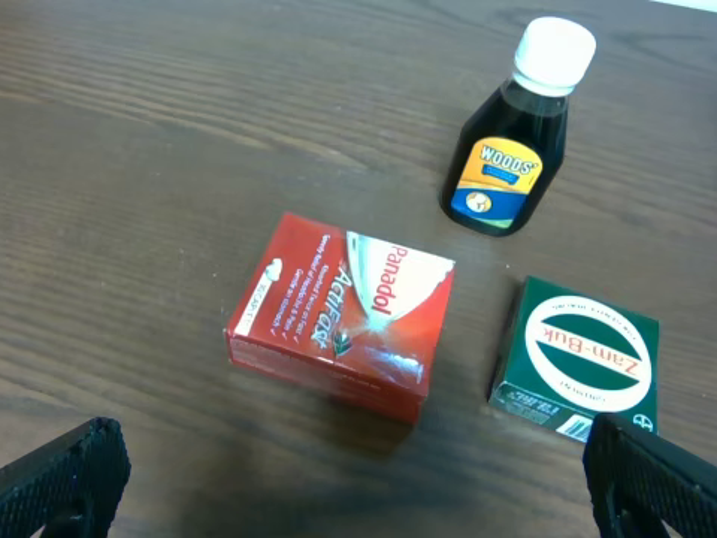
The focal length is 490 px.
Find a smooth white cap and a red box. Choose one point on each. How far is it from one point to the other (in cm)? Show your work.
Smooth white cap: at (557, 44), depth ≈ 20.3 cm
Red box: at (335, 323), depth ≈ 20.4 cm
Difference in the image plane ≈ 15.0 cm
Depth difference = 20.4 − 20.3 = 0.1 cm
Total distance = √(difference in the image plane² + depth difference²) = √(15.0² + 0.1²) = 15.0 cm
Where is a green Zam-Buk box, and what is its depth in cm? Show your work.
Pixel: (577, 372)
Edge pixels: (505, 340), (657, 394)
Size in pixels = √((657 − 505)² + (394 − 340)²) = 161 px
Actual size ≈ 6.5 cm
Distance from the camera = focal length × actual size ÷ size in pixels = 490 × 6.5 ÷ 161 = 19.8 cm
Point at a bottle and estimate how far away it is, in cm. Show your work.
Pixel: (508, 154)
Edge pixels: (482, 105), (564, 146)
Size in pixels = √((564 − 482)² + (146 − 105)²) = 92 px
Actual size ≈ 4.4 cm
Distance from the camera = focal length × actual size ÷ size in pixels = 490 × 4.4 ÷ 92 = 23.4 cm
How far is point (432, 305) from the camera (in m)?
0.21
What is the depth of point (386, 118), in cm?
34.0
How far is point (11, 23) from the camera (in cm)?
37.1
